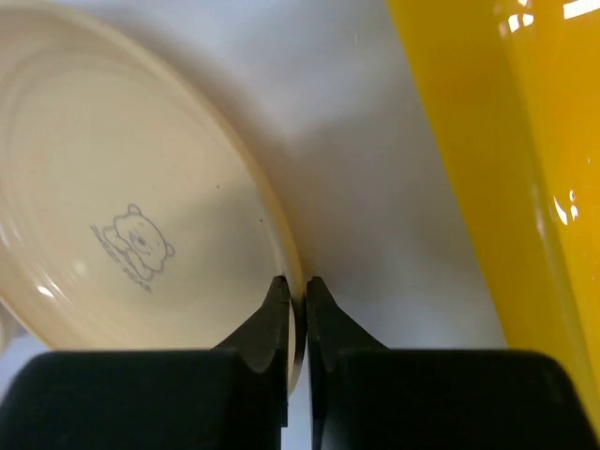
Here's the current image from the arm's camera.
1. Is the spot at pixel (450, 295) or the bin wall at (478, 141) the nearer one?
the bin wall at (478, 141)
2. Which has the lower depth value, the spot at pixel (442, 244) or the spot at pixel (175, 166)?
the spot at pixel (442, 244)
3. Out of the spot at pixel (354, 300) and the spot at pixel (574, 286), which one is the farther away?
the spot at pixel (354, 300)
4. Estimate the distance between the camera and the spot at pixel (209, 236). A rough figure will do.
152 mm
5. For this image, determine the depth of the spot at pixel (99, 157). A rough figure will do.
158 mm
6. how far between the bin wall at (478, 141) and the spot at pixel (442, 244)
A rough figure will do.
36 mm
